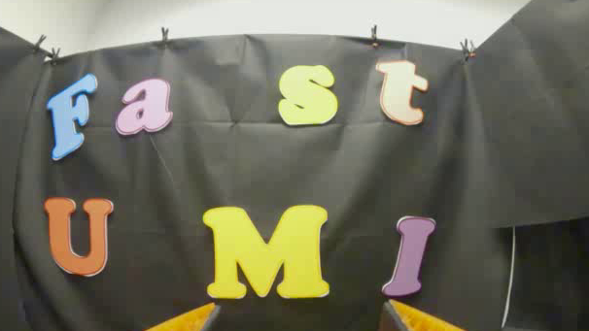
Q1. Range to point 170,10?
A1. 155.1 centimetres

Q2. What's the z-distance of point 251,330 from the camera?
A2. 81.1 centimetres

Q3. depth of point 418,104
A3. 96.5 centimetres

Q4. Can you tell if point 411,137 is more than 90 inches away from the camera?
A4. no

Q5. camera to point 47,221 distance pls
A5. 87.3 centimetres

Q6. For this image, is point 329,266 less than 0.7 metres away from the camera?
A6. no

